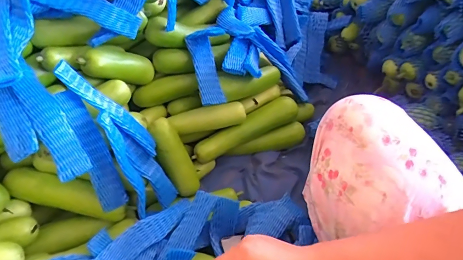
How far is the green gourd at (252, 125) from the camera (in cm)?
81.9
